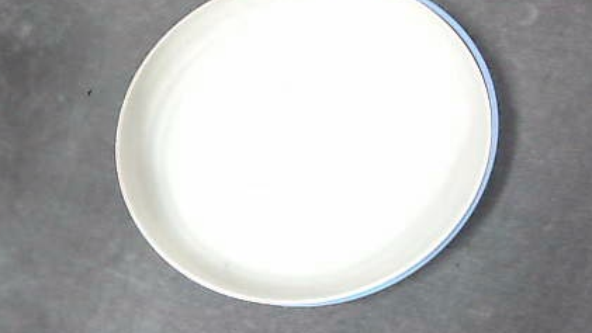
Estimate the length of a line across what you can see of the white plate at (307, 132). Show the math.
True size ≈ 21.7 cm
Edge pixels: (117, 139), (495, 139)
Size in pixels = 495 - 117 = 378 px
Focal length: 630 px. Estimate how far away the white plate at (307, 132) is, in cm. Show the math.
Depth = focal length * true size / size in pixels = 630 * 21.7 / 378 = 36.2 cm
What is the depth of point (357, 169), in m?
0.36
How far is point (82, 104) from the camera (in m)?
0.43
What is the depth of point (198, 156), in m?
0.39
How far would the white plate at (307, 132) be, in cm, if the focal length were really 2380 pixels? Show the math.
Depth = focal length * true size / size in pixels = 2380 * 21.7 / 378 = 136.6 cm
